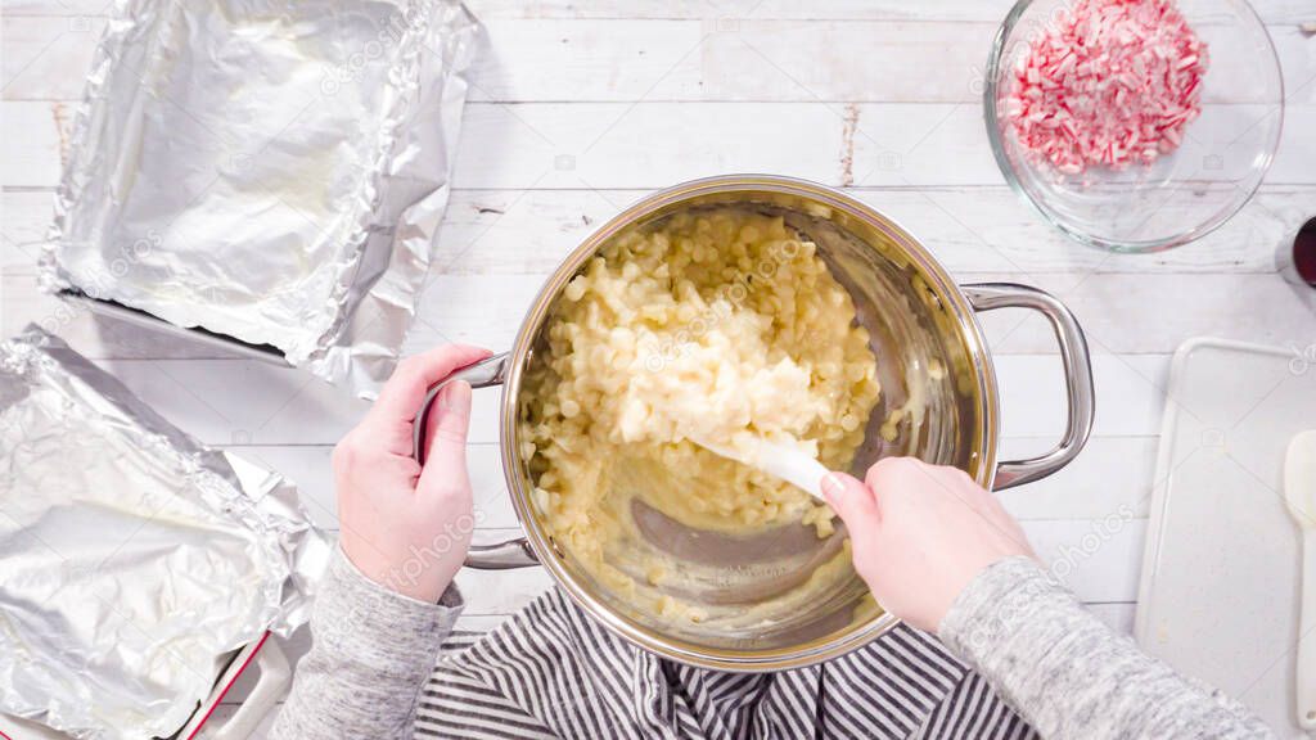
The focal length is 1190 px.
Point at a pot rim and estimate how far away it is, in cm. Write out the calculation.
Location: (539, 320)
Edge pixels: (590, 613), (874, 210)
Size in pixels = √((874 - 590)² + (613 - 210)²) = 493 px
Physical size ≈ 24.4 cm
Depth = focal length · physical size / size in pixels = 1190 · 24.4 / 493 = 58.9 cm
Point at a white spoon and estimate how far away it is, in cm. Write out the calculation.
Location: (775, 463)
Edge pixels: (692, 437), (821, 478)
Size in pixels = √((821 - 692)² + (478 - 437)²) = 135 px
Physical size ≈ 7.1 cm
Depth = focal length · physical size / size in pixels = 1190 · 7.1 / 135 = 62.6 cm
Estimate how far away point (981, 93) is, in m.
0.814
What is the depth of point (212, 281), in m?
0.794
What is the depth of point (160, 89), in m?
0.795
